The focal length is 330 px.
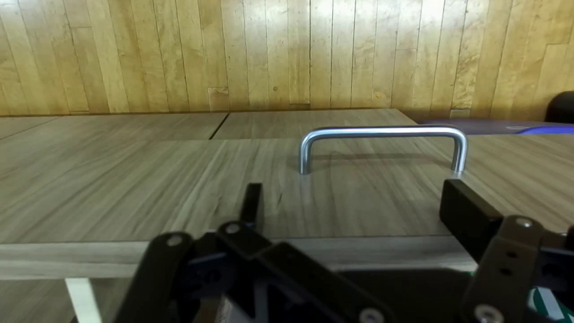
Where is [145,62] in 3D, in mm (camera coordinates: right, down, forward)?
(-386, -267, 887)

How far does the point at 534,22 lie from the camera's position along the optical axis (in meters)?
0.851

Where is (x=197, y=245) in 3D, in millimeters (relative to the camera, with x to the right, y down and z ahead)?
(-32, 29, 115)

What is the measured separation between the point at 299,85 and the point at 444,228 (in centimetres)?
78.2

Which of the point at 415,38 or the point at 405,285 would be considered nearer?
the point at 405,285

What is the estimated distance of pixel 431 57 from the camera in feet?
2.900

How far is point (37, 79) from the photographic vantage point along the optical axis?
2.960 ft

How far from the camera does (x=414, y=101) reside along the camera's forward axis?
0.925 m

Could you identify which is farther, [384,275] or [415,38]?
[415,38]

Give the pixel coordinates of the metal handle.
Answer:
(383, 131)

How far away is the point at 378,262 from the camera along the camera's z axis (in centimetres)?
16.5

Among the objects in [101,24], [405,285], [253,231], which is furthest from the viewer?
[101,24]

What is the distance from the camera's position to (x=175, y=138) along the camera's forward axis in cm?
63.0

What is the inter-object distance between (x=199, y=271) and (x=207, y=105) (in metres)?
0.858

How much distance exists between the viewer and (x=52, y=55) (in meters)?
0.883

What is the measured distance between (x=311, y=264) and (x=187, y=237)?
0.149 feet

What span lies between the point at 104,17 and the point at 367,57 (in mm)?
696

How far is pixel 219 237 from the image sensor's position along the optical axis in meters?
0.112
